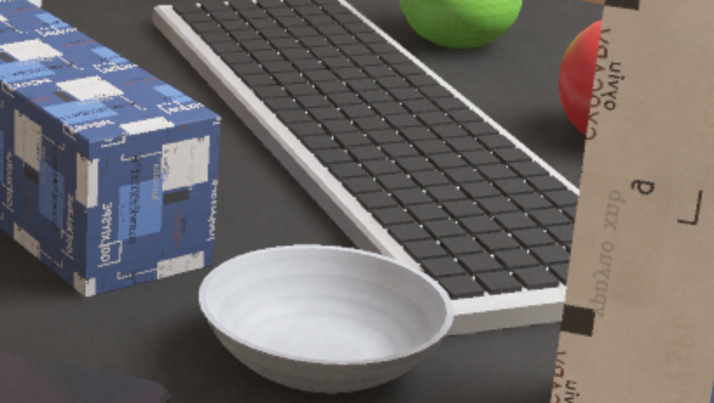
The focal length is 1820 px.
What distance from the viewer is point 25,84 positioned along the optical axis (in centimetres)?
84.4

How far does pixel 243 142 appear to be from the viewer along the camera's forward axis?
3.286 ft

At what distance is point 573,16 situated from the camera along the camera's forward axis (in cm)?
125.3

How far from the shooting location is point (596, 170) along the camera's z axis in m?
0.54

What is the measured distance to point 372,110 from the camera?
1.01m

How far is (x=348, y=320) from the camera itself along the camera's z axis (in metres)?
0.81

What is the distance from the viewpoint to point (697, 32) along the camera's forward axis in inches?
20.46

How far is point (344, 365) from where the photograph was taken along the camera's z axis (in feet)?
2.37

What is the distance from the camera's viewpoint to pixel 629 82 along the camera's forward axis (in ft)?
1.74
